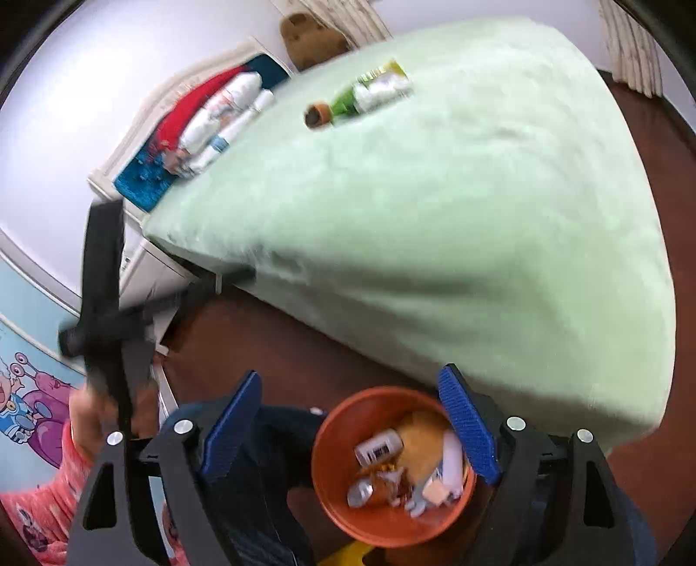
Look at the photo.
[request] Let me know the depth of the dark red floor at (270, 348). Report lengths in centimetres. A rough figure will do.
[reply] Estimated at 100 cm.
[request] Where in the image do you see a bed, and how far from the camera (in centimetres)?
[reply] (479, 239), 14 cm
